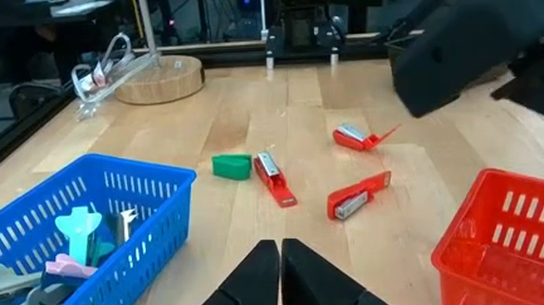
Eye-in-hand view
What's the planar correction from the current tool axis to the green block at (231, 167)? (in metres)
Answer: left by 0.018 m, then down by 0.064 m
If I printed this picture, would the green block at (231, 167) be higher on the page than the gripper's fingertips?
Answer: yes
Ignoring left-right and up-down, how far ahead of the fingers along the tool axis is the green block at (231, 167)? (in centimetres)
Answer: about 28.6 cm
